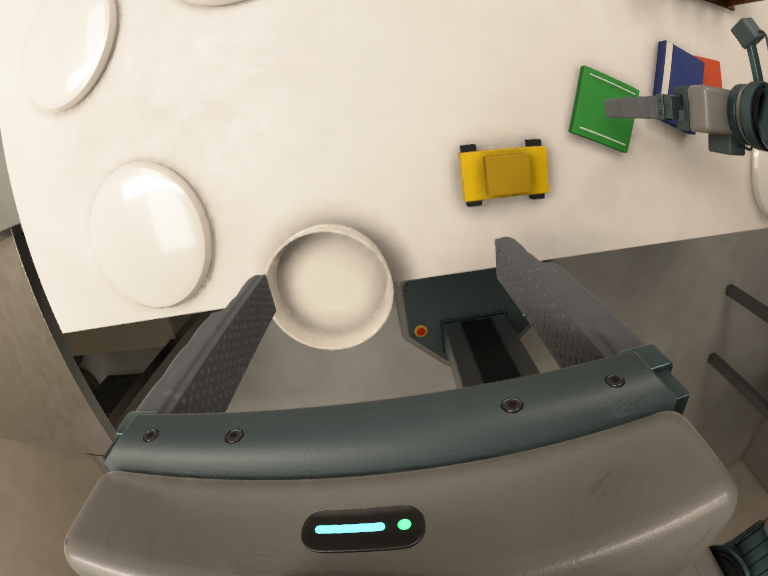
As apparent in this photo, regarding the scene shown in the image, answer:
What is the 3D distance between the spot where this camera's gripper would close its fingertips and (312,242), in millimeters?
365

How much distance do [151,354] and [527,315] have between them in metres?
2.075

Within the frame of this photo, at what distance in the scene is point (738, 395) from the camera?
2005 mm

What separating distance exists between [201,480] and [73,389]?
41.74 inches

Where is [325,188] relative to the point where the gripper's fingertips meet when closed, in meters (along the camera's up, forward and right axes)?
(0.136, 0.317, -0.083)

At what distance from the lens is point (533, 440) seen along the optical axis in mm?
60

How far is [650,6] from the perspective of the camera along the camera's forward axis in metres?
0.389

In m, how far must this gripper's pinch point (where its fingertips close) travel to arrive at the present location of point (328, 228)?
0.314

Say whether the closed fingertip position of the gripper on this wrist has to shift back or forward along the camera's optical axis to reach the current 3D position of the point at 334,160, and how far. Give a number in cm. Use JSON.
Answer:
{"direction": "forward", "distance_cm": 30.1}

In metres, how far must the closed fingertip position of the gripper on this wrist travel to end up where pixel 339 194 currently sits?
0.351

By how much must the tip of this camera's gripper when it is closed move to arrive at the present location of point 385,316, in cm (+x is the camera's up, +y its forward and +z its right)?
(-4.9, 34.4, 0.3)

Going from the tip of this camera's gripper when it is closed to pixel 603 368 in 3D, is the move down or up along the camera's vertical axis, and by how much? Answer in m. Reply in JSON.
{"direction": "down", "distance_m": 0.025}

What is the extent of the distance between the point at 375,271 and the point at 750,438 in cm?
439.7

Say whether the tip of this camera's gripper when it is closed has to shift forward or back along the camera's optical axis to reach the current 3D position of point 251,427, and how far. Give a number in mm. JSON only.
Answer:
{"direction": "back", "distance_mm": 133}

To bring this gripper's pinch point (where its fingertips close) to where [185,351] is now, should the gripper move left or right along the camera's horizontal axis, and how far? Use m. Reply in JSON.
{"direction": "left", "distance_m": 0.077}

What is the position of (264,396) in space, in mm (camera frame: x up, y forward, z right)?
(-561, 1829, -618)

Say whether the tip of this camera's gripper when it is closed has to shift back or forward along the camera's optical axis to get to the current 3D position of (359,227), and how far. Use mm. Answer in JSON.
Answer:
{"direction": "forward", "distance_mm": 341}

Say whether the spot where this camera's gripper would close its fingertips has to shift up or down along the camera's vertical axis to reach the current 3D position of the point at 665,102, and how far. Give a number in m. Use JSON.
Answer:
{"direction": "up", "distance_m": 0.179}

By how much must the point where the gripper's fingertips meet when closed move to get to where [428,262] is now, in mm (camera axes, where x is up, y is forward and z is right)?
(32, 364, 69)

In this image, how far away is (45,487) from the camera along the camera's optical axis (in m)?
1.568
